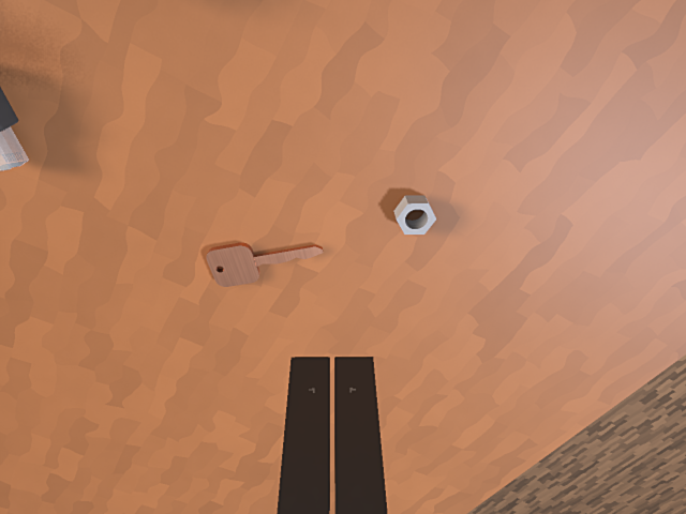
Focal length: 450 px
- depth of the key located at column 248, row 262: 8.8 inches
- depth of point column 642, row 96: 7.4 inches
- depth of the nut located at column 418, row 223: 8.4 inches
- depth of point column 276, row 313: 9.7 inches
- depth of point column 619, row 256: 9.2 inches
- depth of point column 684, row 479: 67.9 inches
